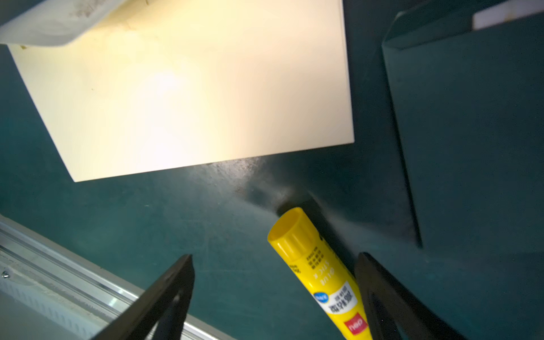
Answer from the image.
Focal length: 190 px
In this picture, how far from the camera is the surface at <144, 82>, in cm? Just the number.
11.8
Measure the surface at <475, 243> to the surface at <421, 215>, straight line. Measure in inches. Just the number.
1.2
